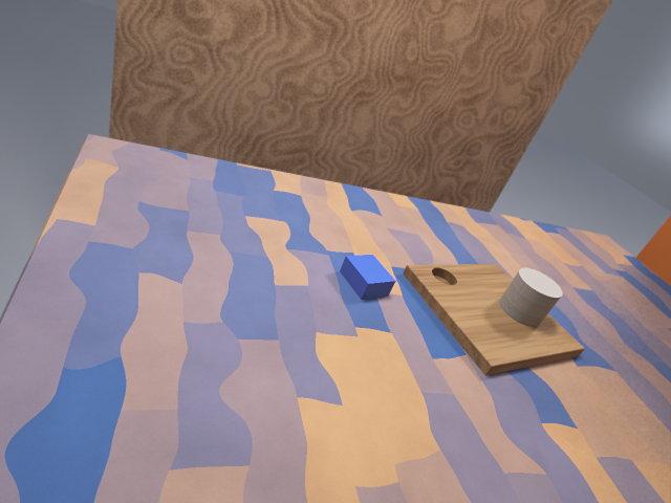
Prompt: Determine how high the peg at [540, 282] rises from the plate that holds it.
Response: Around 36 millimeters

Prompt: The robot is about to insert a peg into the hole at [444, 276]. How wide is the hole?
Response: Around 26 millimeters

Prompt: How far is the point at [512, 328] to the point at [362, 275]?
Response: Around 143 millimeters

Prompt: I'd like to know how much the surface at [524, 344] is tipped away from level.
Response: Around 0 deg

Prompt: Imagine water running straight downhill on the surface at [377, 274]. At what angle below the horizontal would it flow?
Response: Around 0 deg

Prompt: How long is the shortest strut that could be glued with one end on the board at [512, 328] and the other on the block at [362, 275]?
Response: Around 36 millimeters

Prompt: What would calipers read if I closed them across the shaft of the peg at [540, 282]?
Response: Around 42 millimeters

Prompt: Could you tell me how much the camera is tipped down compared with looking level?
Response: Around 31 deg

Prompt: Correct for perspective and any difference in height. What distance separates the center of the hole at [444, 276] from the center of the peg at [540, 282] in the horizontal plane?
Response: Around 77 millimeters

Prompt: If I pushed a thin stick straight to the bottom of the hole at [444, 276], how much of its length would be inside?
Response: Around 10 millimeters

